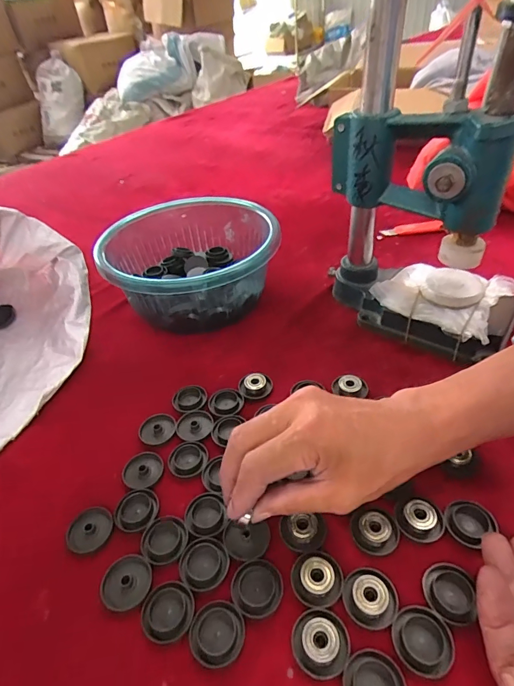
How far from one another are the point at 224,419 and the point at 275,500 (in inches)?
4.61

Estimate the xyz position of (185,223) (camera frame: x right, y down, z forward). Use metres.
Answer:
(-0.100, -0.167, 0.553)

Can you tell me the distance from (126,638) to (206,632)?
0.164ft

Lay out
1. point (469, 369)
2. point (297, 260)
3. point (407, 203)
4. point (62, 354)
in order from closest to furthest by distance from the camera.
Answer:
1. point (469, 369)
2. point (407, 203)
3. point (62, 354)
4. point (297, 260)

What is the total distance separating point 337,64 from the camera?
1.30 metres

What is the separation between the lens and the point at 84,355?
17.22 inches

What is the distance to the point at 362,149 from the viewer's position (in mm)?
375

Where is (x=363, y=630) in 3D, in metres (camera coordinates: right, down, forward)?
(0.064, 0.172, 0.238)

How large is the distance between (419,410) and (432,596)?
11.6 centimetres

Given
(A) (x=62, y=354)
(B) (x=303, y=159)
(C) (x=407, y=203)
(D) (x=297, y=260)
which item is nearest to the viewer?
(C) (x=407, y=203)

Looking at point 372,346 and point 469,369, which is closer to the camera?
point 469,369

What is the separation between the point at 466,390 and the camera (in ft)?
0.90

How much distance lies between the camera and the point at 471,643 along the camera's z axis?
229 mm

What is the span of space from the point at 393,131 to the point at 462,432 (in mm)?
268

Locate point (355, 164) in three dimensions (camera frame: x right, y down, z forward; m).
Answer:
(0.097, -0.175, 0.389)

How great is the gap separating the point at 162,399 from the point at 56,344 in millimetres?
161

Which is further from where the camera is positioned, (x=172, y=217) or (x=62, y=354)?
(x=172, y=217)

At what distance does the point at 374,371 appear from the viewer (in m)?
0.40

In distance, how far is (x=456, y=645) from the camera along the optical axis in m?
0.23

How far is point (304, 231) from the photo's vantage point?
65.8cm

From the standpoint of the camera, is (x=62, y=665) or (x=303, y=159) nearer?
(x=62, y=665)

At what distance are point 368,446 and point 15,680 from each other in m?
0.25

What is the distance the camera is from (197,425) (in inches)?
14.05
